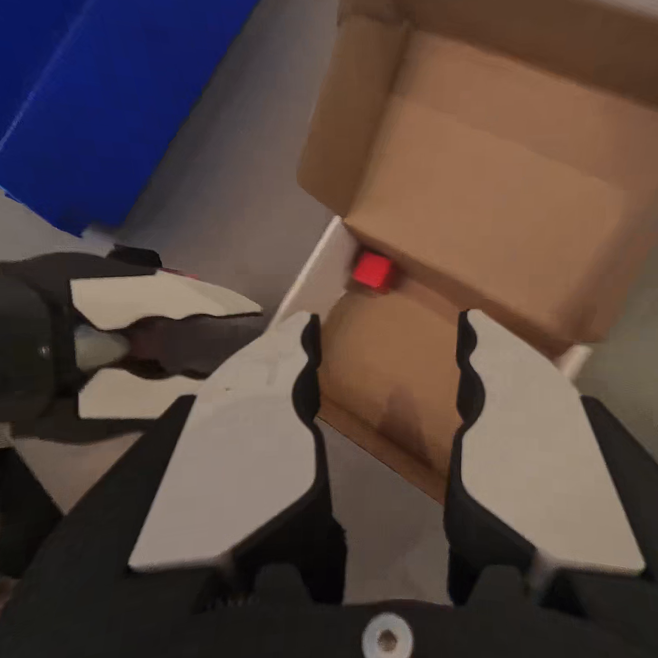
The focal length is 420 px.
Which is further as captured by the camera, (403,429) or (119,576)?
(403,429)

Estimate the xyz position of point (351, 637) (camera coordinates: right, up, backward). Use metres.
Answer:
(0.003, -0.036, -0.048)

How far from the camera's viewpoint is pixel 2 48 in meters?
0.444

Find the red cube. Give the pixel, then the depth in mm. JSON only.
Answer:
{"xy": [369, 269], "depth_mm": 275}

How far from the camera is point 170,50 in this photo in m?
0.346

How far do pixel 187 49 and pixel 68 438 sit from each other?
295 mm

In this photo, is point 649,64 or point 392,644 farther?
point 649,64

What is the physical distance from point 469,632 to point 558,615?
0.011m

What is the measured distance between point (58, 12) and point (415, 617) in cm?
58.3

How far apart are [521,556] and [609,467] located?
0.024m

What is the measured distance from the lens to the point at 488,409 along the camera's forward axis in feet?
0.272

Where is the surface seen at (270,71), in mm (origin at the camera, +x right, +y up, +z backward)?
(-40, 206, -367)

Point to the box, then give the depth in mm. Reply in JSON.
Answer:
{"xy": [319, 268], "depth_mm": 264}

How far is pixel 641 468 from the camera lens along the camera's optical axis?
0.066 m

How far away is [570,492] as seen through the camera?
0.064 metres

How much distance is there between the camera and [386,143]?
0.761 ft

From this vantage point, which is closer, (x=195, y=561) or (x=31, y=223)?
(x=195, y=561)

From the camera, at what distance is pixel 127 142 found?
0.358 metres

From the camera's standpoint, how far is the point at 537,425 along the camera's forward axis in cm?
7.7
